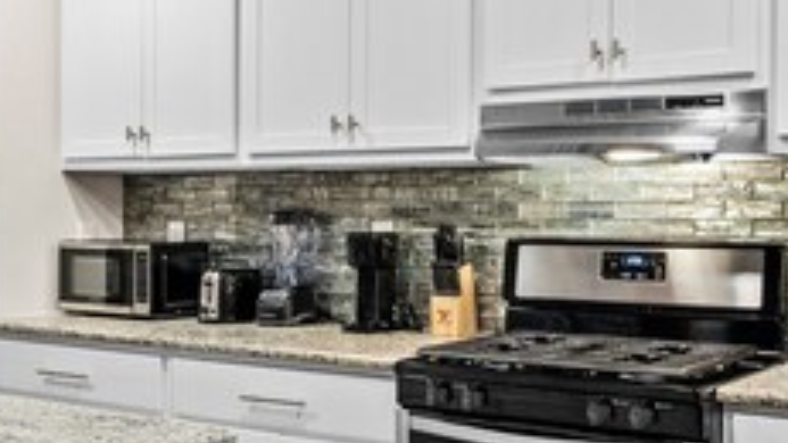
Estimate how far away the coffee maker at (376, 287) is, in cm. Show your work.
Endpoints: (372, 230), (378, 332)
Actual span ~ 31.9 cm
Apparent span = sqrt((378 - 372)**2 + (332 - 230)**2) = 102 px
Focal length ~ 1260 px
Depth = focal length * actual span / apparent span = 1260 * 31.9 / 102 = 394.1 cm
